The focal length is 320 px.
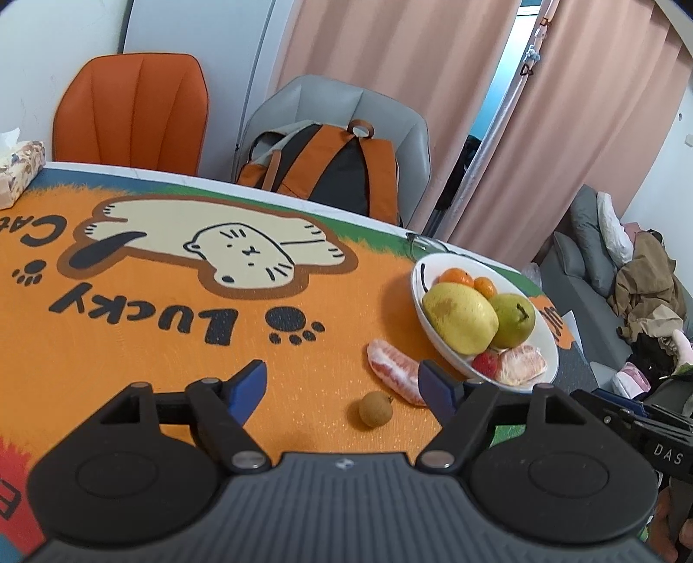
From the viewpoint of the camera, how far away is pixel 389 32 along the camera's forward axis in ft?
3.459

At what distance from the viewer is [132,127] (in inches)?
27.90

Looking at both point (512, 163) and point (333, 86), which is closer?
point (333, 86)

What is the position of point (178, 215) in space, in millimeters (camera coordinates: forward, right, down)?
(349, -202, -89)

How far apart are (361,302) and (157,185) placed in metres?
0.329

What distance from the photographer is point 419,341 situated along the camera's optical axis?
320 mm

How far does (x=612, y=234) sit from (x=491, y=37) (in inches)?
54.15

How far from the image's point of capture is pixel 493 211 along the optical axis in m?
1.651

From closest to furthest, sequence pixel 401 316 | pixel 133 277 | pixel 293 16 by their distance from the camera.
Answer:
pixel 133 277 < pixel 401 316 < pixel 293 16

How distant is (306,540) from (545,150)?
1.922m

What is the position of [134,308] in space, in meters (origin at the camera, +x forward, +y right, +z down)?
(0.236, -0.180, 0.017)

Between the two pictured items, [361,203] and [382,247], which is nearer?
[382,247]

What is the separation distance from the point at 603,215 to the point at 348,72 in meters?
1.789

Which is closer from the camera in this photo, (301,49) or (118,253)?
(118,253)

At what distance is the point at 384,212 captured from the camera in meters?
0.675

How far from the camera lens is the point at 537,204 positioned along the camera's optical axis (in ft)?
5.343

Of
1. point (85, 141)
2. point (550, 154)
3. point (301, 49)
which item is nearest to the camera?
point (85, 141)

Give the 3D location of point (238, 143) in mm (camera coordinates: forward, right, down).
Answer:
(927, -341, -468)

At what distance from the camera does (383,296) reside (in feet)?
1.171

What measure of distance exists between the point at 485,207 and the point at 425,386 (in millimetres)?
1744

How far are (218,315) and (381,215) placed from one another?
0.485 m

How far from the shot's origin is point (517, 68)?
1.140 metres

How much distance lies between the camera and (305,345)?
27.2 centimetres
